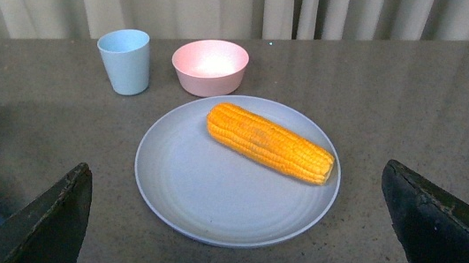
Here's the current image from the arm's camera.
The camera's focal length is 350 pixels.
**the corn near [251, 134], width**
0.047 m.

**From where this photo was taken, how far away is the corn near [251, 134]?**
0.399 m.

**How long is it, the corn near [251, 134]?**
0.155 m.

